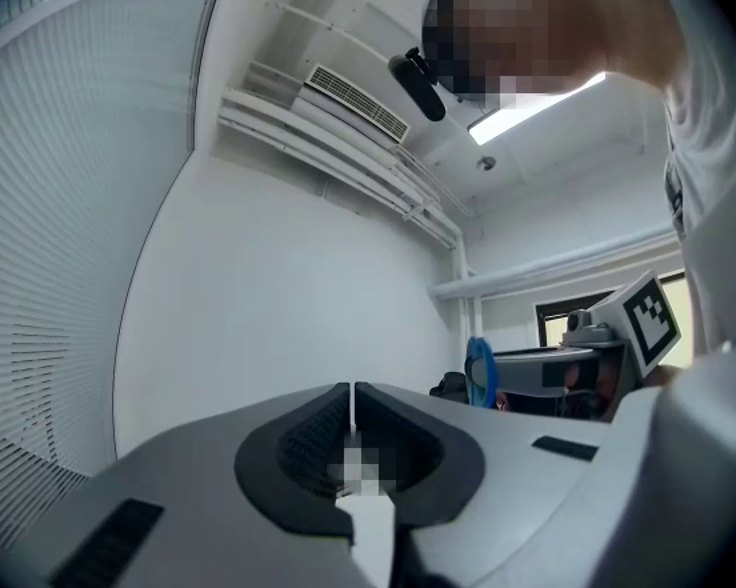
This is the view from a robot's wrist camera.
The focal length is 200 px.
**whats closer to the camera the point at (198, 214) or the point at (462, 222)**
point at (198, 214)

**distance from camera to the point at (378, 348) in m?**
1.80

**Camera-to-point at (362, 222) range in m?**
1.99

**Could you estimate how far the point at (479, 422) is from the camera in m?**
0.07

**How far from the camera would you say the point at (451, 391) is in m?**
1.36

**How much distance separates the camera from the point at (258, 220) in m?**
1.31

